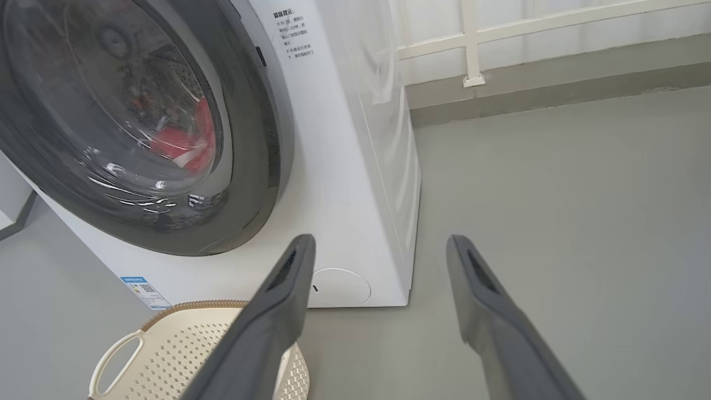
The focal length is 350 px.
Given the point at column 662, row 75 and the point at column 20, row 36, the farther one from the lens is the point at column 662, row 75.
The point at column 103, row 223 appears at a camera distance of 54.4 centimeters.
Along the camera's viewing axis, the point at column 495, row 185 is 81.5 centimeters out.
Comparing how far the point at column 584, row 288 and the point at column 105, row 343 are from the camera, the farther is the point at column 105, row 343.
